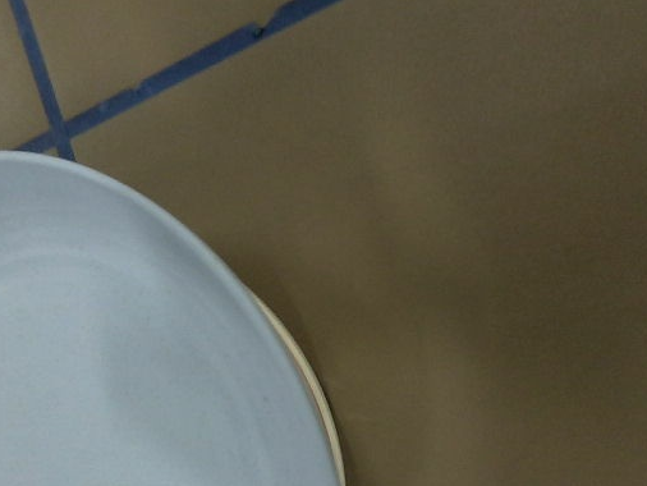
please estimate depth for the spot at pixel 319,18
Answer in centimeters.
I'd say 26.7cm.
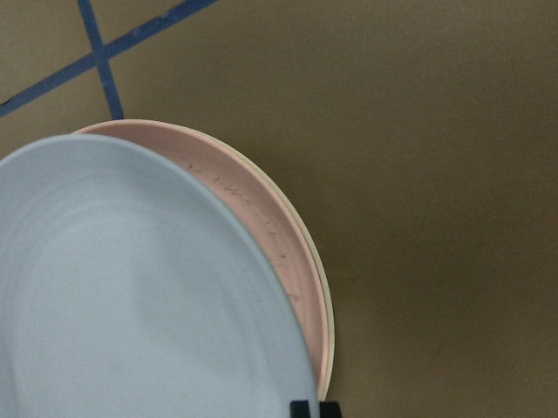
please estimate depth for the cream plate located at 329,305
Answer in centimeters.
I'd say 21.3cm.
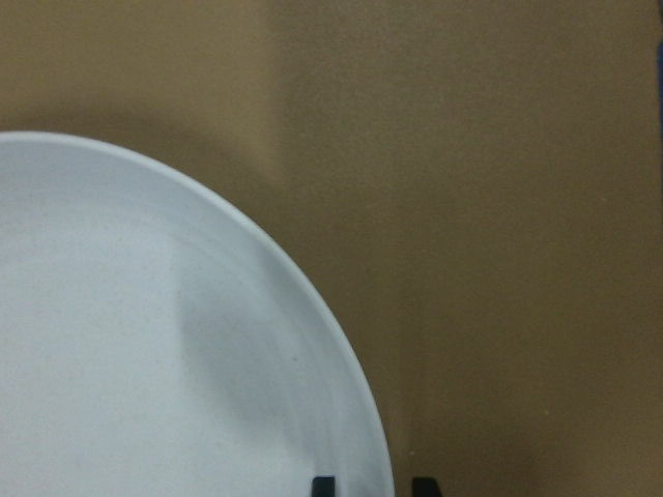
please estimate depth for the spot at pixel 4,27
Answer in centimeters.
I'd say 17.5cm.
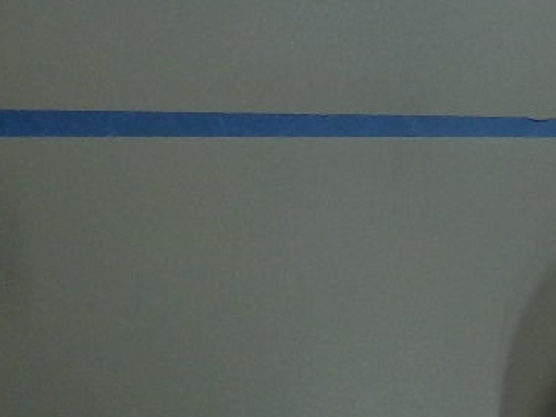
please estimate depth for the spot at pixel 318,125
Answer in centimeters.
I'd say 31.5cm.
